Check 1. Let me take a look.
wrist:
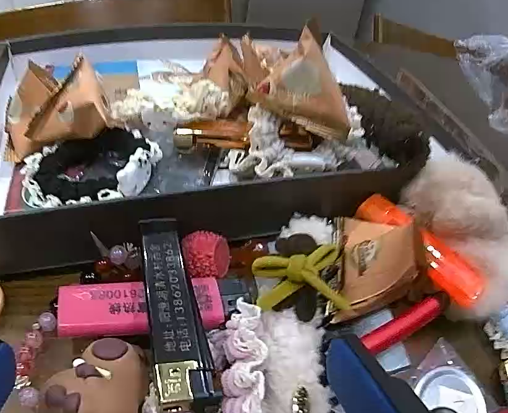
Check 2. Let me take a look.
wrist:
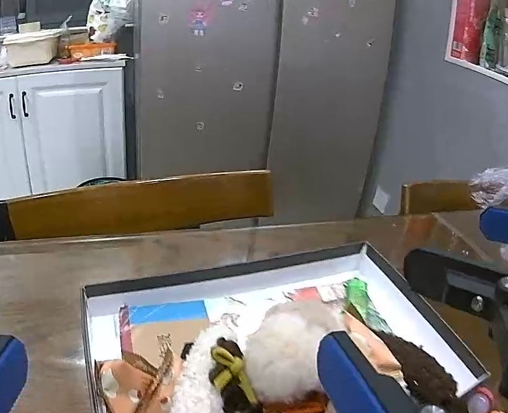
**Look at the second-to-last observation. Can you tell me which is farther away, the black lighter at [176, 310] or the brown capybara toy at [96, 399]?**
the black lighter

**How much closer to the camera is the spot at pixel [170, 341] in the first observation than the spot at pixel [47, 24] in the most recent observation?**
1381 millimetres

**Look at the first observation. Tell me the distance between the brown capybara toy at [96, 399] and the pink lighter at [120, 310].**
around 43 millimetres

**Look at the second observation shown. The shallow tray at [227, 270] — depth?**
around 358 millimetres

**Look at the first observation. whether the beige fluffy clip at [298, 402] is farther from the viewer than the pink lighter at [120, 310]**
no

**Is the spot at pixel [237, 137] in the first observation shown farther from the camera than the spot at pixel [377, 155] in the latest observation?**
no

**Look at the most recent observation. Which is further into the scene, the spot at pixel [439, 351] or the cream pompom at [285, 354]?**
the spot at pixel [439, 351]

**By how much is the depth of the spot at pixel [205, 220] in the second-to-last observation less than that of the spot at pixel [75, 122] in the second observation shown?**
1255 millimetres

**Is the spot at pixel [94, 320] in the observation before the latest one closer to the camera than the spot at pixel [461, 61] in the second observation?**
yes

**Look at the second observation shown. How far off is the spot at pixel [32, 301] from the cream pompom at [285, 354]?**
around 264 millimetres

